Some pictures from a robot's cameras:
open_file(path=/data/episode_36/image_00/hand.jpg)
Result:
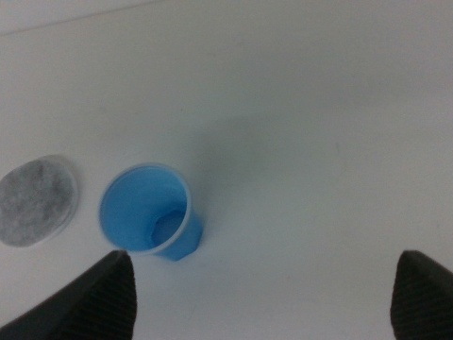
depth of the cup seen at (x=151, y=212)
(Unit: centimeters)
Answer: 36.6 cm.
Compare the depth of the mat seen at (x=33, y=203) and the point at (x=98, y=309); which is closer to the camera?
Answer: The point at (x=98, y=309).
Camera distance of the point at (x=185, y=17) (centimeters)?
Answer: 49.5 cm.
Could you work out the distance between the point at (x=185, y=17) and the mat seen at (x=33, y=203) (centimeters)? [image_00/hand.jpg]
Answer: 26.2 cm.
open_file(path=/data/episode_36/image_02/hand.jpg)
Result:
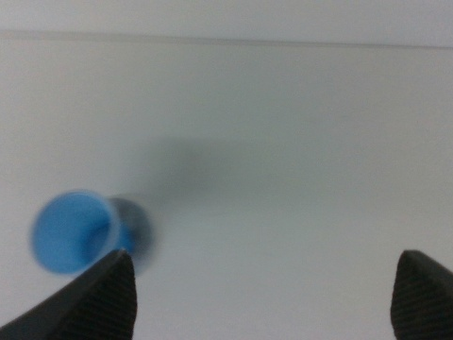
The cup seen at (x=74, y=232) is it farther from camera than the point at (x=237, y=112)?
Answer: No.
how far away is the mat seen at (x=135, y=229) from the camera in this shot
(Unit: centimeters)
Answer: 42.5 cm.
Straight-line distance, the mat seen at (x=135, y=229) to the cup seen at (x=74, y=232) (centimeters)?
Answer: 5.9 cm.
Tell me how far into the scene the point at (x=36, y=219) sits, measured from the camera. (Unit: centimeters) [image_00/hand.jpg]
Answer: 40.8 cm.
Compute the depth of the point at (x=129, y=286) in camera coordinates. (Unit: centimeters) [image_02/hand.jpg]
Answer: 11.4 cm.
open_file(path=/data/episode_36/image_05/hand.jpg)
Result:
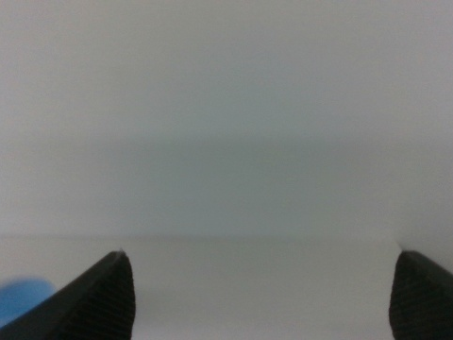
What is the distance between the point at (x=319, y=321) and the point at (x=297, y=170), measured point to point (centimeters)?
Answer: 21.6 cm.
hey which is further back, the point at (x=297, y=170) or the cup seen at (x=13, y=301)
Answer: The point at (x=297, y=170).
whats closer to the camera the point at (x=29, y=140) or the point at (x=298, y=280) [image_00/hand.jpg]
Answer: The point at (x=298, y=280).
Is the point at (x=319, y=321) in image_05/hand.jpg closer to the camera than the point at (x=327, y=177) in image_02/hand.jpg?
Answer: No.
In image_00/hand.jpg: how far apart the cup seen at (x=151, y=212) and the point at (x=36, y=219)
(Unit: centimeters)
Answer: 12.3 cm.
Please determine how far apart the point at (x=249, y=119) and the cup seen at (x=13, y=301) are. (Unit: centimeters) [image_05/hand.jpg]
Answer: 36.3 cm.
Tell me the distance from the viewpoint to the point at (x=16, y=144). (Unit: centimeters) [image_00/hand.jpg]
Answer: 46.1 cm.
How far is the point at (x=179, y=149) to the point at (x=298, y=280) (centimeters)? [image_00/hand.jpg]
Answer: 16.8 cm.
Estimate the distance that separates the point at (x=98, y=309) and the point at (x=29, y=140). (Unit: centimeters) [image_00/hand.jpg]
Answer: 41.3 cm.
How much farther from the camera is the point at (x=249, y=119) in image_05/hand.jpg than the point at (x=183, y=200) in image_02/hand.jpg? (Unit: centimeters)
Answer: 16.7 cm.
